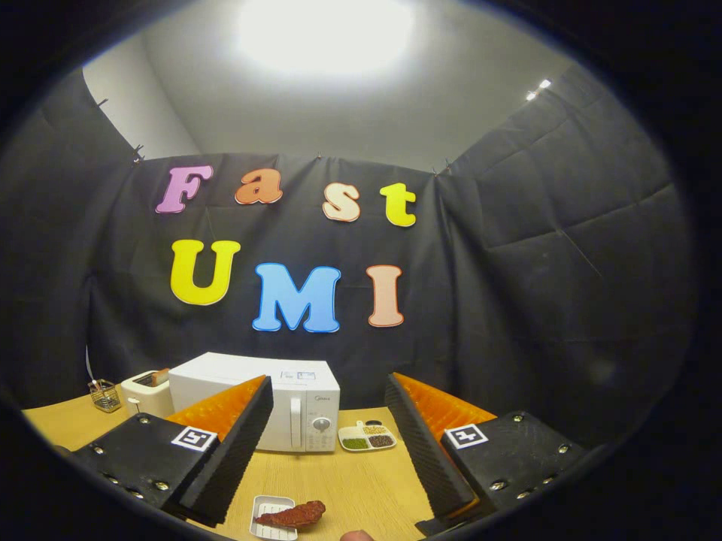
Is the surface at (x=347, y=117) nearer the camera than the white microwave at pixel (x=279, y=422) is? Yes or no?
No.
Identify the one closer to the camera: the divided dish at pixel (x=368, y=436) or the toaster at pixel (x=147, y=391).
The toaster.
Are the camera and the surface at (x=258, y=128) separated by more than 3 metres? Yes or no?
No.
depth of the surface at (x=452, y=142)
Answer in meters. Roughly is fine.
Roughly 2.18 metres.
1.4 metres — is the surface at (x=537, y=210) closer than that to the camera? Yes or no?
Yes.
closer to camera: the surface at (x=195, y=411) or the surface at (x=222, y=315)?
The surface at (x=195, y=411).
Find the depth of the surface at (x=353, y=285). Answer in meters. Roughly is fine.
Roughly 1.01 metres.
